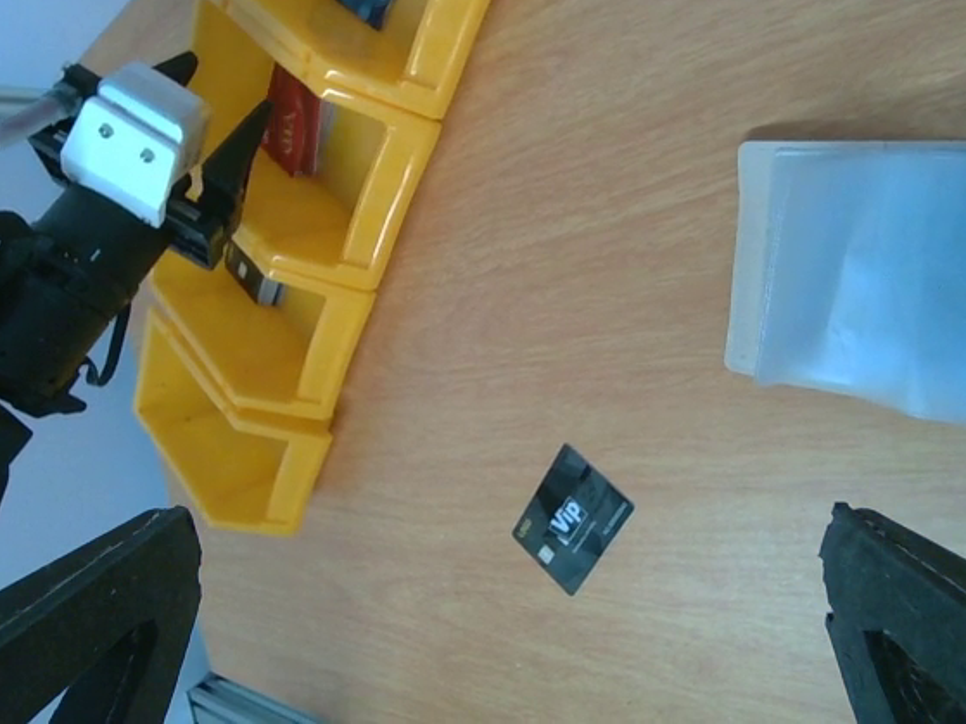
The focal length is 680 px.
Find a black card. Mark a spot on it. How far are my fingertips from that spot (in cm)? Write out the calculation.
Where the fingertips would meet: at (509, 545), depth ≈ 9.5 cm
Black card: at (576, 512), depth ≈ 39.6 cm
Forward = object depth - fingertip depth = 39.6 - 9.5 = 30.1 cm
Right of the fingertips ≈ 4.1 cm
Down from the fingertips ≈ 8.8 cm
Distance = √(forward² + right² + down²) = √(30.1² + 4.1² + 8.8²) = 31.6 cm
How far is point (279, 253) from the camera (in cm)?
41.2
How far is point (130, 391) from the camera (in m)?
0.820
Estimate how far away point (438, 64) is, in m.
0.358
